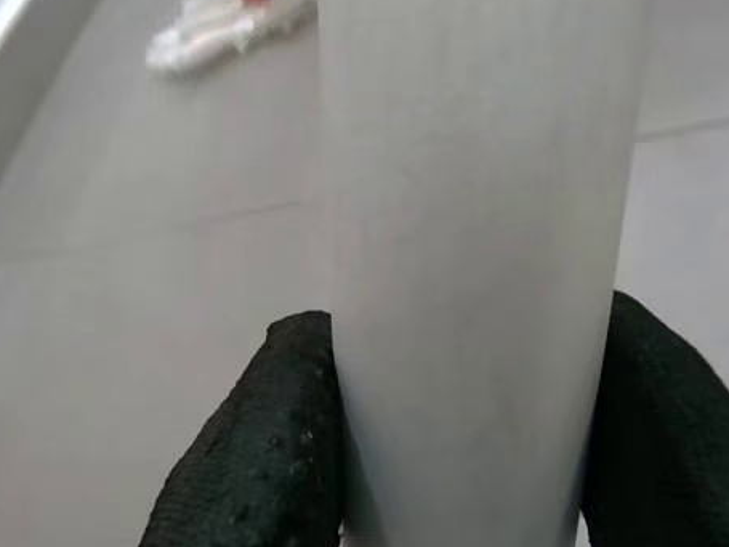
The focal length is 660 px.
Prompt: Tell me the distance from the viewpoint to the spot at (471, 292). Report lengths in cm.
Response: 6.2 cm

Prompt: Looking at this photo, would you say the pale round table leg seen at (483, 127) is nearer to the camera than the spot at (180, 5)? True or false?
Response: True

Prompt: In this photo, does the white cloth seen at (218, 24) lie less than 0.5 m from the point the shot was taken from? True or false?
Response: False

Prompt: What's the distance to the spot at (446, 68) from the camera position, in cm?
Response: 5.8 cm

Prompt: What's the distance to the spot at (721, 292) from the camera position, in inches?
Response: 13.7 in

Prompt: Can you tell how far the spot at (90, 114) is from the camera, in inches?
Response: 31.6 in

